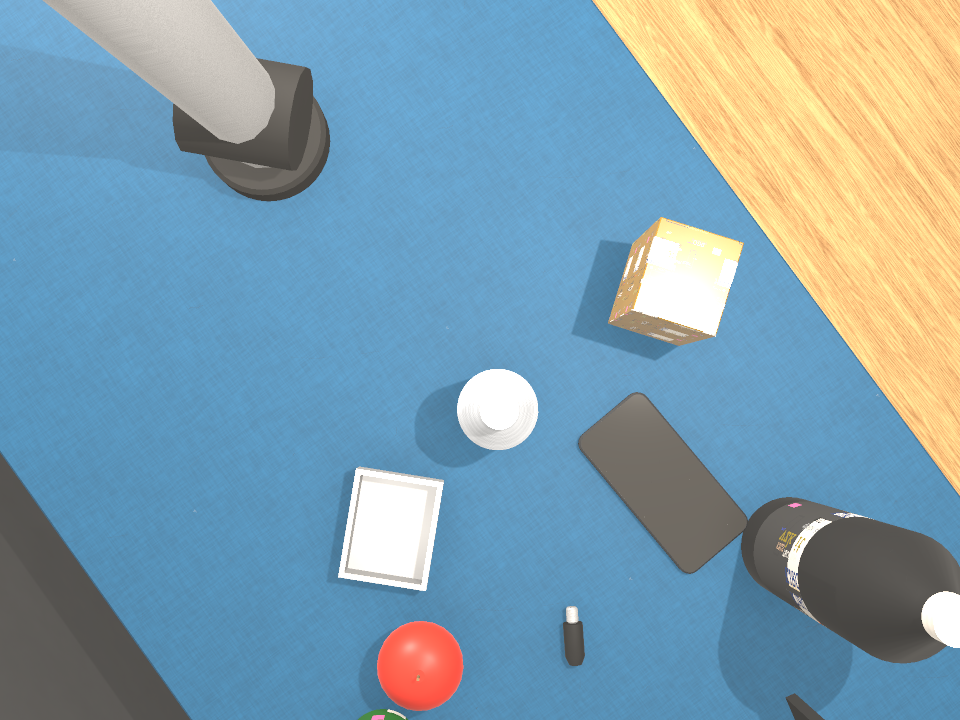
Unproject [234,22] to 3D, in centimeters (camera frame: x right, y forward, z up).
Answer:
(-22.2, 91.8, 30.6)

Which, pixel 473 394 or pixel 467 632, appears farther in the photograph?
pixel 467 632

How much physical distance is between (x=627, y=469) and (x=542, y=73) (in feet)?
1.199

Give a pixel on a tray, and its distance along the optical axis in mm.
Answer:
[391,528], 899 mm

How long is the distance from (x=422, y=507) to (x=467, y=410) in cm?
14.2

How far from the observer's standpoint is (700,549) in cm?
89.6

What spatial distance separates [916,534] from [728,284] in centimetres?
22.6

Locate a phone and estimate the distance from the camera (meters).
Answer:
(663,482), 0.898 meters

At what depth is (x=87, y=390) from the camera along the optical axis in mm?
903

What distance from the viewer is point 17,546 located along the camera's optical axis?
102.8 centimetres

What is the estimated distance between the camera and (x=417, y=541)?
898 mm

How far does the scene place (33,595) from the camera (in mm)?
992

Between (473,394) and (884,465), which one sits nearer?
(473,394)

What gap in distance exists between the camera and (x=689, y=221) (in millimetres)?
916

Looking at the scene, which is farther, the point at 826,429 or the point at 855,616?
the point at 826,429

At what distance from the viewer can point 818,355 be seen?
913 mm

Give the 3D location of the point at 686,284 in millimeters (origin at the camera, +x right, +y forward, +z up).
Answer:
(158, 777, 58)

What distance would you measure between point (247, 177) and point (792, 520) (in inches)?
21.23

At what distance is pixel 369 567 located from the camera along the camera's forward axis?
0.897 metres
